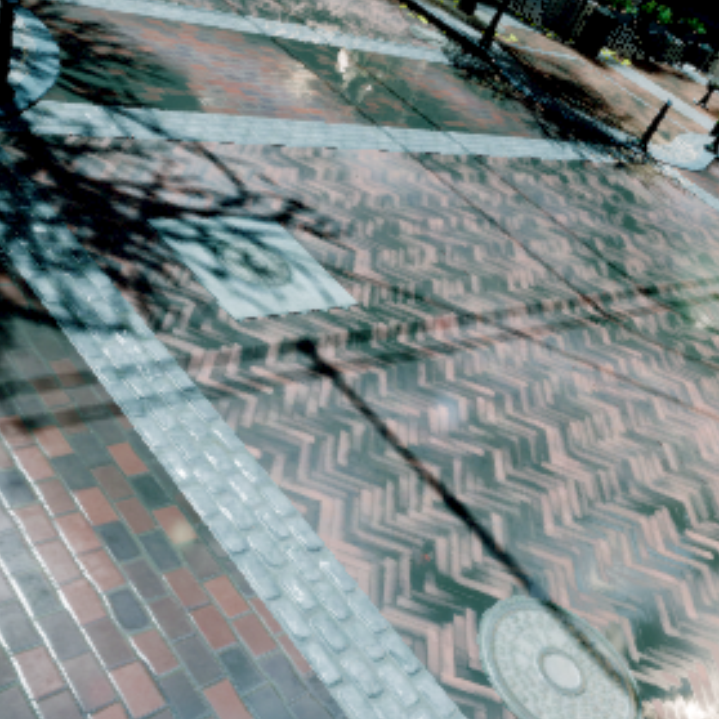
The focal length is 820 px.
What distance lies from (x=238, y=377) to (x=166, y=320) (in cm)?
69

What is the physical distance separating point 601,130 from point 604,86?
3.31 meters

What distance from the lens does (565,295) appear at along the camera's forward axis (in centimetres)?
918

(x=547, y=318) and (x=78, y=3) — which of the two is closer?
(x=547, y=318)

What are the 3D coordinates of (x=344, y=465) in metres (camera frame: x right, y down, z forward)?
(-0.12, 0.72, 5.37)

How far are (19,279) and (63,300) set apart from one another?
32 cm

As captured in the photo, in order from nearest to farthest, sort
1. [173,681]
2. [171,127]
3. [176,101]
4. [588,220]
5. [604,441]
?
[173,681] < [604,441] < [171,127] < [176,101] < [588,220]

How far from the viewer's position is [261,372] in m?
5.82

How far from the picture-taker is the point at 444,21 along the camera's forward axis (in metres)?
17.1

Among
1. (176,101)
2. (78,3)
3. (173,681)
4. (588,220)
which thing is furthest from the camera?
(588,220)

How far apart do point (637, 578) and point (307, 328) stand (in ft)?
9.94

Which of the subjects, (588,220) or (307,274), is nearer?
(307,274)

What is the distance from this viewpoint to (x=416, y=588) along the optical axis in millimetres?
4720

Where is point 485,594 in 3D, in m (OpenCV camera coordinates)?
(0.76, 1.44, 4.93)

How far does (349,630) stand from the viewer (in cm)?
425

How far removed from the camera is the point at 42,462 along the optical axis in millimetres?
4317

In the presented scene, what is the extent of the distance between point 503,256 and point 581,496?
377cm

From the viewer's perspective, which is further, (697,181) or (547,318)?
(697,181)

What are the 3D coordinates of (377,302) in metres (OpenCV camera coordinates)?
(0.13, -0.44, 7.34)

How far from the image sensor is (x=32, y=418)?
4.55 metres

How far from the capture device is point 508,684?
4402mm

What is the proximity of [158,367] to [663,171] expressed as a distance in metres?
12.3

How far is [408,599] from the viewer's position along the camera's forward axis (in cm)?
463
